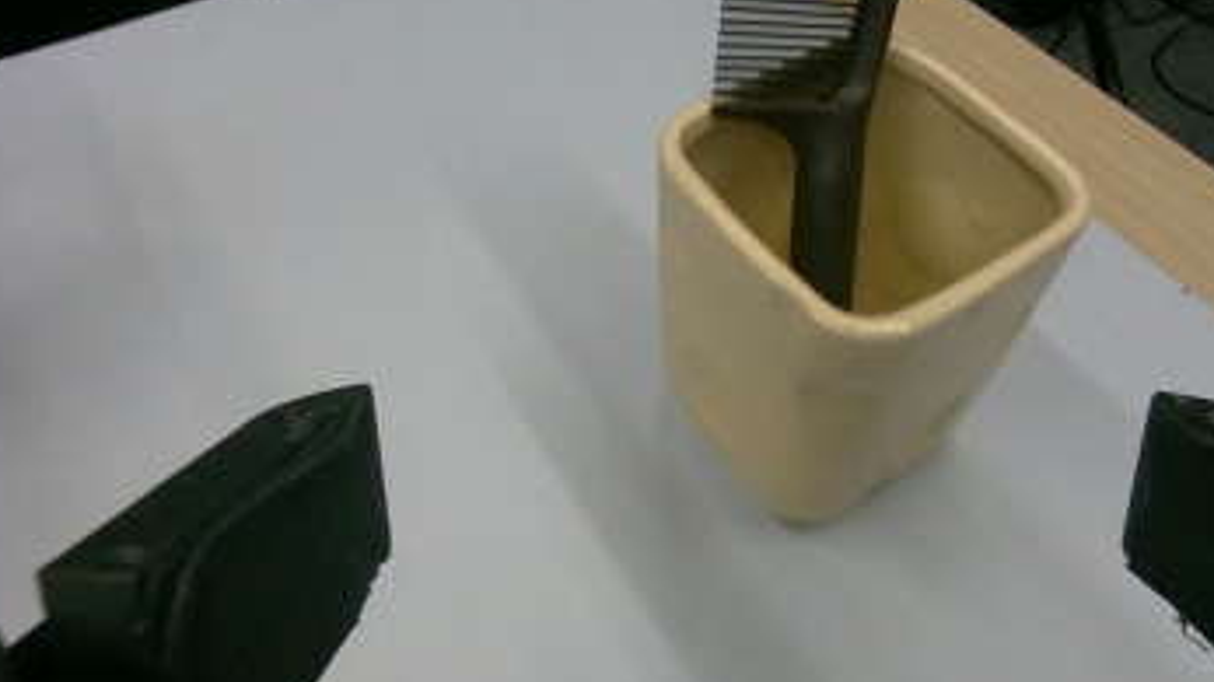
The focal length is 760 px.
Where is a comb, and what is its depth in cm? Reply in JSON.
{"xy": [823, 106], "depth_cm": 19.0}
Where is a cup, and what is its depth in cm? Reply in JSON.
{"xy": [858, 330], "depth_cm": 14.9}
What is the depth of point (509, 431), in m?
0.262
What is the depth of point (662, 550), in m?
0.238
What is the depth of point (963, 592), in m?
0.231
